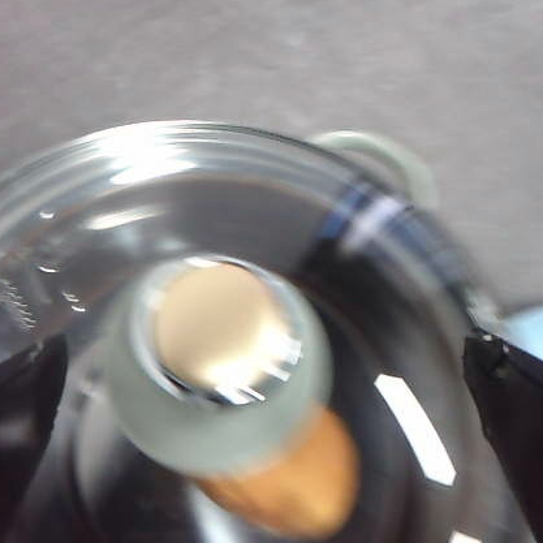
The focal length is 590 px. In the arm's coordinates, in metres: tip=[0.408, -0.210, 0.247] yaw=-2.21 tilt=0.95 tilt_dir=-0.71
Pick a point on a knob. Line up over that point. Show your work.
Knob: pixel (222, 356)
Spot straight below the gripper: (251, 430)
Offset right in the picture: about -0.011 m
Offset up in the picture: about 0.014 m
Picture right, in the arm's axes = (cos(yaw), sin(yaw)) = (cos(-2.21), sin(-2.21)) = (-0.597, -0.803)
Picture up, in the arm's axes = (-sin(yaw), cos(yaw)) = (0.803, -0.597)
Move = offset right * picture right + offset up * picture up = -0.011 * (-0.597, -0.803) + 0.014 * (0.803, -0.597) = (0.018, 0.000) m
New position = tip + move = (0.408, -0.210) + (0.018, 0.000) = (0.426, -0.210) m
Distance to move = sqrt(0.018^2 + 0.000^2) = 0.018 m
Already lined up (within 0.02 m)? 0.018 < 0.02, so yes
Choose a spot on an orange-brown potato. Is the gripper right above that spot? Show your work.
Orange-brown potato: pixel (291, 490)
Spot straight below the gripper: (251, 430)
Offset right in the picture: about 0.019 m
Offset up in the picture: about -0.006 m
Picture right, in the arm's axes = (cos(yaw), sin(yaw)) = (cos(-2.21), sin(-2.21)) = (-0.597, -0.803)
Picture up, in the arm's axes = (-sin(yaw), cos(yaw)) = (0.803, -0.597)
Move = offset right * picture right + offset up * picture up = 0.019 * (-0.597, -0.803) + (-0.006) * (0.803, -0.597) = (-0.016, -0.012) m
New position = tip + move = (0.408, -0.210) + (-0.016, -0.012) = (0.392, -0.222) m
Distance to move = sqrt((-0.016)^2 + (-0.012)^2) = 0.02000 m
Lined up (within 0.02 m)? 0.02000 >= 0.02, so no
